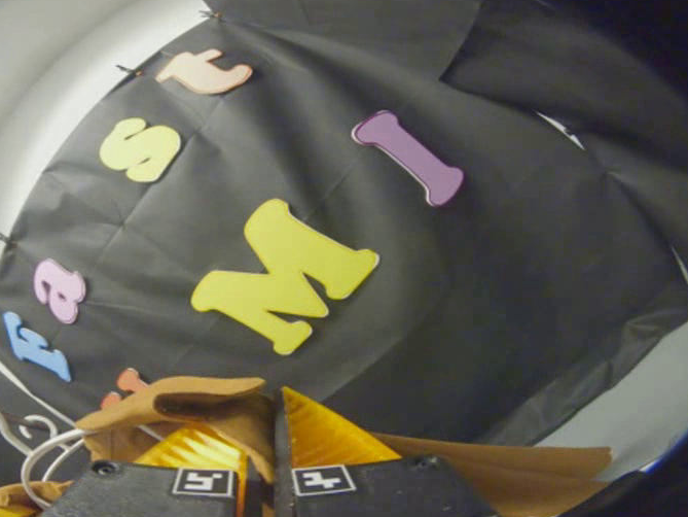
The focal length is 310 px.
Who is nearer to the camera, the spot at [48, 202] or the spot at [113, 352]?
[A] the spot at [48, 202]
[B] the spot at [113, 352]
A
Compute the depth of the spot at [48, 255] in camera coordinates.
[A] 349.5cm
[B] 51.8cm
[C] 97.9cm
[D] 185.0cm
B
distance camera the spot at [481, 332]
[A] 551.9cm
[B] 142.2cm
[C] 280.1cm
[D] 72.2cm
D
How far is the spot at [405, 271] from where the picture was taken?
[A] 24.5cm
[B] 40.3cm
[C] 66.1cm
C
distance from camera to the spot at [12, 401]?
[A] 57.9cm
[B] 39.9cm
B
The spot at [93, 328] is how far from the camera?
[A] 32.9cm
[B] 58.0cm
B
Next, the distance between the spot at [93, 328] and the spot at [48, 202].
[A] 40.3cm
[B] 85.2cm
A
